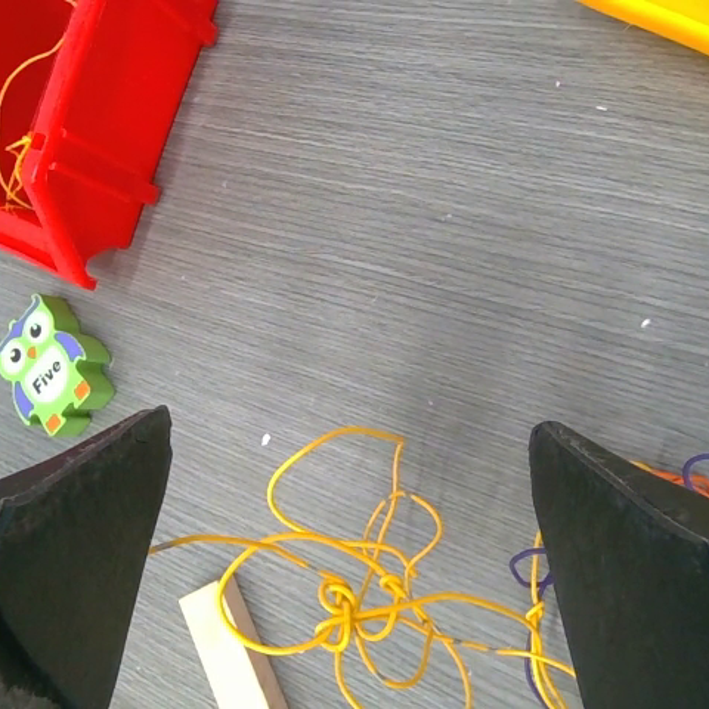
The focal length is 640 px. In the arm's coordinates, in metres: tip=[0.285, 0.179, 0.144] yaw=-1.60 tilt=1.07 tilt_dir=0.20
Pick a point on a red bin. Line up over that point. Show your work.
Red bin: pixel (92, 99)
Spot straight below the gripper: (469, 439)
Offset right in the picture ≈ -0.151 m
Offset up in the picture ≈ 0.149 m
Picture right, in the arm's axes = (cos(yaw), sin(yaw)) = (cos(-1.60), sin(-1.60)) = (-0.029, -1.000)
Picture up, in the arm's axes = (-sin(yaw), cos(yaw)) = (1.000, -0.029)
Move = offset right · picture right + offset up · picture up = -0.151 · (-0.029, -1.000) + 0.149 · (1.000, -0.029) = (0.153, 0.147) m
New position = tip + move = (0.285, 0.179) + (0.153, 0.147) = (0.438, 0.326) m
Distance to move = √(0.153² + 0.147²) = 0.212 m
Already lined up (within 0.02 m)? 0.212 ≥ 0.02, so no
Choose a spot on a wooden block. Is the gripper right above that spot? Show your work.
Wooden block: pixel (240, 678)
Spot straight below the gripper: (469, 439)
Offset right in the picture ≈ -0.101 m
Offset up in the picture ≈ -0.106 m
Picture right, in the arm's axes = (cos(yaw), sin(yaw)) = (cos(-1.60), sin(-1.60)) = (-0.029, -1.000)
Picture up, in the arm's axes = (-sin(yaw), cos(yaw)) = (1.000, -0.029)
Move = offset right · picture right + offset up · picture up = -0.101 · (-0.029, -1.000) + (-0.106) · (1.000, -0.029) = (-0.103, 0.104) m
New position = tip + move = (0.285, 0.179) + (-0.103, 0.104) = (0.182, 0.283) m
Distance to move = √((-0.103)² + 0.104²) = 0.146 m
Lined up (within 0.02 m)? 0.146 ≥ 0.02, so no
